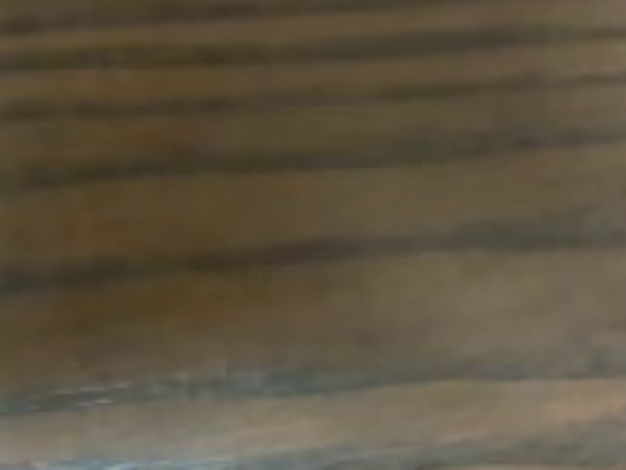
> At what distance from the camera does point (80, 462) appear (centimetres)? Round it.
Around 12 centimeters.
> Guess how far point (456, 38) is from the lens. [centimetres] Round it.
Around 13 centimeters.
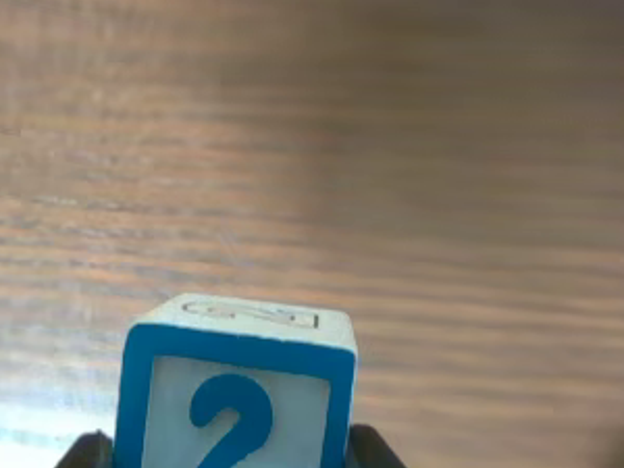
> At what distance from the camera does point (159, 215) appear (centimetres)? Round it.
Around 19 centimeters.
> Guess how far point (543, 13) is from the lens. [centimetres] Round it.
Around 20 centimeters.
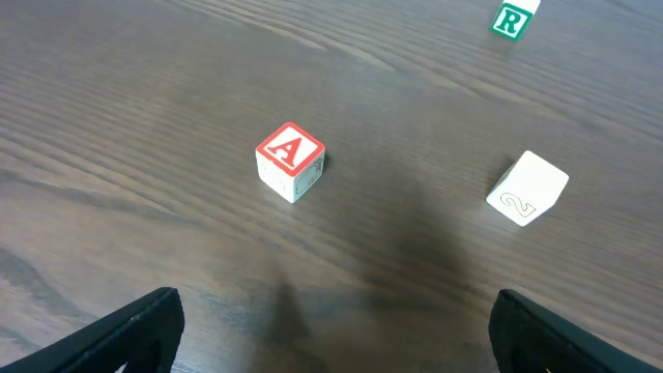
> At what distance from the camera does point (620, 221) appear (centimetres)? Round it.
Around 23 centimeters.
> Guess how far point (429, 231) is from the lens. [centimetres] Round it.
Around 21 centimeters.
